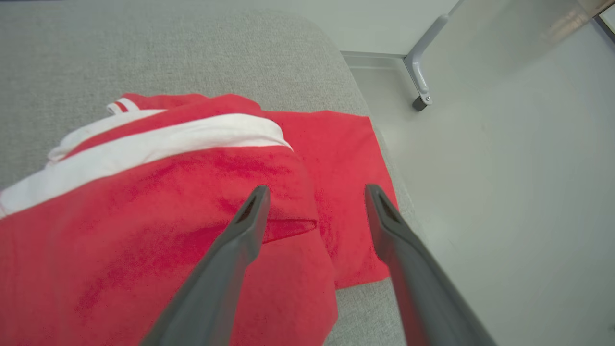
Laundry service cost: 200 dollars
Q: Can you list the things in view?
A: Red garment, grey surface, metal leg with a caster, pale floor, gripper fingers
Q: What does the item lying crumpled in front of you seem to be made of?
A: It seems to be made of fabric.
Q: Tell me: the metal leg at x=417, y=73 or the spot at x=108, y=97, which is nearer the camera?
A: It looks like the spot at x=108, y=97 is nearer.
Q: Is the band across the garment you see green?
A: No, the band is white.
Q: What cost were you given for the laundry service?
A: The laundry service costs 200 dollars.
